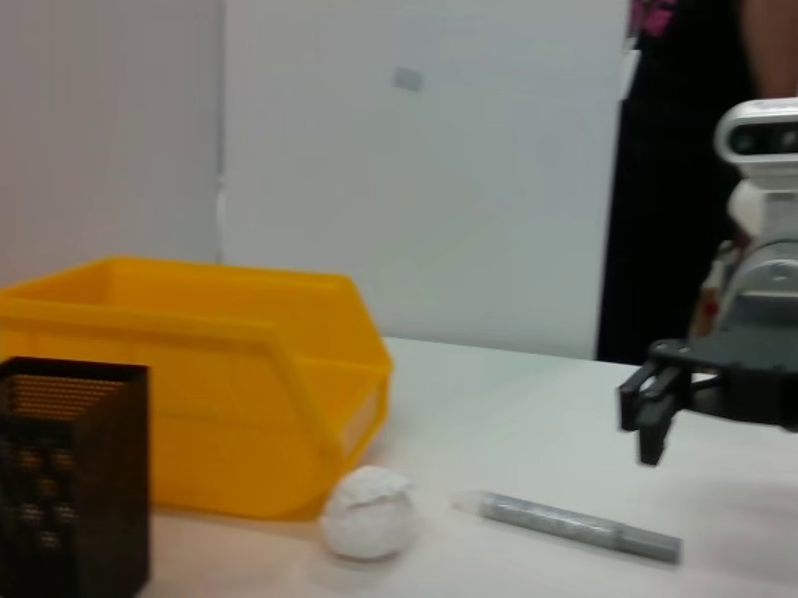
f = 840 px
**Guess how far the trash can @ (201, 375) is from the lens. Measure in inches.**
About 18.3 inches

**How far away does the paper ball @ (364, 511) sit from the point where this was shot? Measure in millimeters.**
About 436 millimeters

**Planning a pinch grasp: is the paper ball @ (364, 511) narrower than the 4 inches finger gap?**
Yes

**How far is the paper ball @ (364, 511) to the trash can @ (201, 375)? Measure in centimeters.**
About 11.5 centimeters

